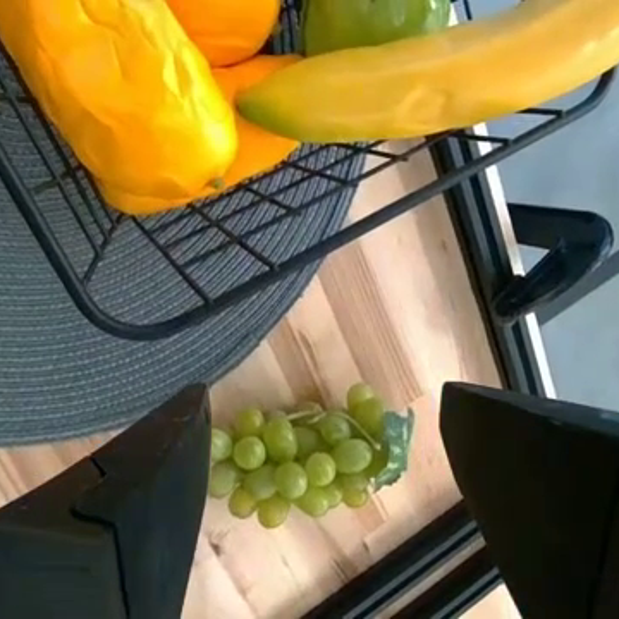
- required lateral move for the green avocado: Right.
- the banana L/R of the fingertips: Right.
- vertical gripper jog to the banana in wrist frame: Up: 6.1 cm.
